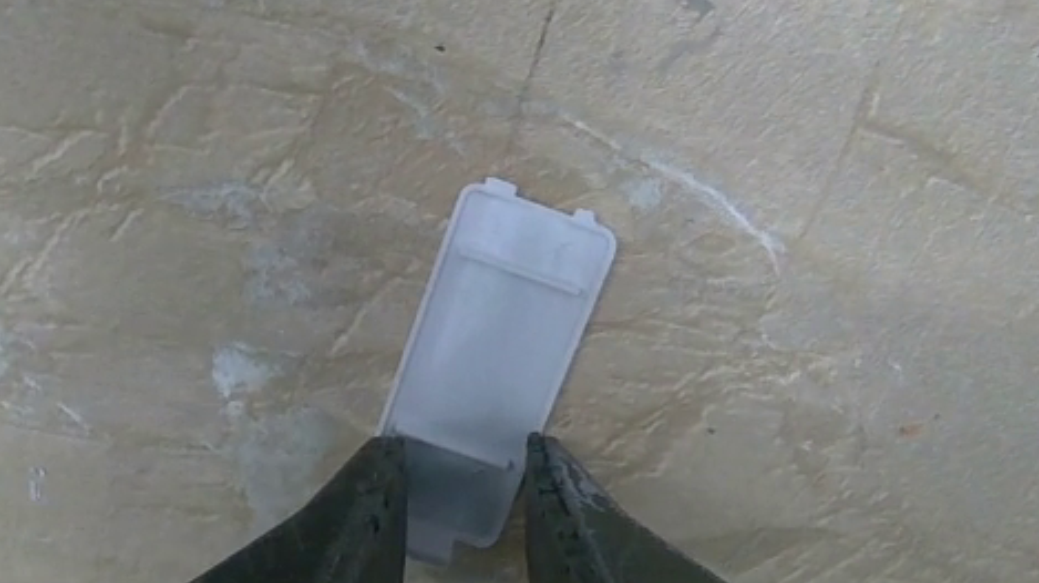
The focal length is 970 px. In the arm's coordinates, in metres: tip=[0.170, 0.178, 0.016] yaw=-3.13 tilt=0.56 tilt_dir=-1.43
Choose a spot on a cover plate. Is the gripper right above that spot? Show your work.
Cover plate: pixel (503, 304)
Going straight down, the gripper lands at: (464, 450)
Offset right in the picture ≈ 0.006 m
Offset up in the picture ≈ 0.024 m
Picture right, in the arm's axes = (cos(yaw), sin(yaw)) = (cos(-3.13), sin(-3.13)) = (-1.000, -0.012)
Picture up, in the arm's axes = (-sin(yaw), cos(yaw)) = (0.012, -1.000)
Move = offset right × picture right + offset up × picture up = 0.006 × (-1.000, -0.012) + 0.024 × (0.012, -1.000) = (-0.006, -0.024) m
Target = tip + move = (0.170, 0.178) + (-0.006, -0.024) = (0.164, 0.154) m
Distance to move = √((-0.006)² + (-0.024)²) = 0.025 m
Lined up (within 0.02 m)? 0.025 ≥ 0.02, so no
